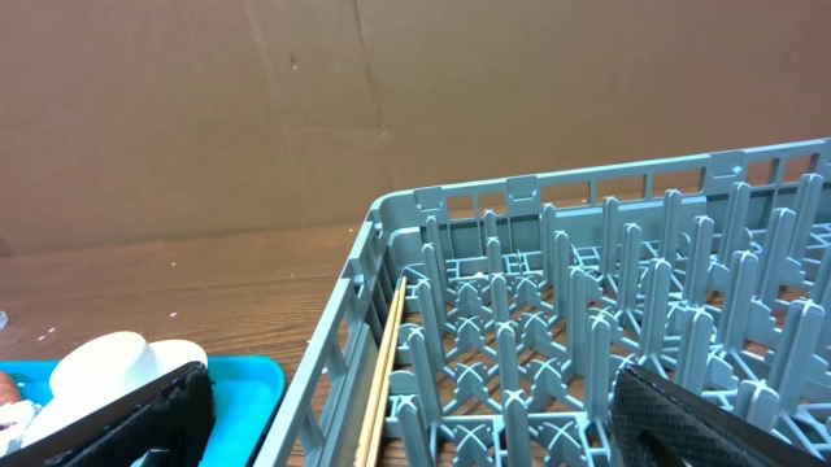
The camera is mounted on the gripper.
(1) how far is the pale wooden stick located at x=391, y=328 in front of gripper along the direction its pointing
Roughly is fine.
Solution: 217 millimetres.
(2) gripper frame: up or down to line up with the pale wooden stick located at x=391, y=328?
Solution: Down.
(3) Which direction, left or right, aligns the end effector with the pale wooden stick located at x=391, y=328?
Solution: Left.
